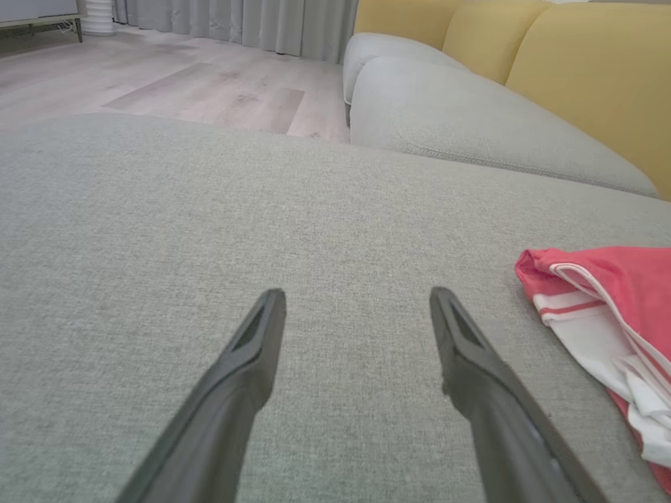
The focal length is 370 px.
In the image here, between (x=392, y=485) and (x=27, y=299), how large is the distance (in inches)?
7.26

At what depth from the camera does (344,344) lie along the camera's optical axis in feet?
0.58

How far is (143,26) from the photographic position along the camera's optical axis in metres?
3.30

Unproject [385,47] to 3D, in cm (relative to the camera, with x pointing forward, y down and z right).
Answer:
(174.4, -94.5, 23.5)

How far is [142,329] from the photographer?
171mm

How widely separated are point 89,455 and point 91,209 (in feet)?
0.54

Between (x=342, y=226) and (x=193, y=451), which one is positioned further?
(x=342, y=226)

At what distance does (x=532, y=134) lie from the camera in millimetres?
709

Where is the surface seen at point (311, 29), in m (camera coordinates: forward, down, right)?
(3.295, -1.930, -0.203)

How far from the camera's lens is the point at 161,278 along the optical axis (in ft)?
0.65

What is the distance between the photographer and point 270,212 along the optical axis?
0.26m

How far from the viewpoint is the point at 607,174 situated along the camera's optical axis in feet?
2.15

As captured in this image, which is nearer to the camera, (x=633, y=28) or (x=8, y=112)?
(x=633, y=28)

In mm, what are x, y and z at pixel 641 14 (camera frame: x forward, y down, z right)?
(889, -604, 776)

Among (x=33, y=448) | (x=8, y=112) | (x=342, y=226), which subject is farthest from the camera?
(x=8, y=112)

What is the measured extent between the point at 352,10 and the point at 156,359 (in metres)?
3.70

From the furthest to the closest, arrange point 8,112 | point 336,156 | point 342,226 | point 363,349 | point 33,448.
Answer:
point 8,112 > point 336,156 > point 342,226 > point 363,349 > point 33,448

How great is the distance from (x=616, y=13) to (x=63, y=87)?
2.04 metres

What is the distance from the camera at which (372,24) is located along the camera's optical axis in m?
2.51

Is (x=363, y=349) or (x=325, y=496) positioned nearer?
(x=325, y=496)

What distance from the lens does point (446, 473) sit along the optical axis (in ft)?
0.46

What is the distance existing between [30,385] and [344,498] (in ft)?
0.42

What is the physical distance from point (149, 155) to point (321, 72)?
9.472ft
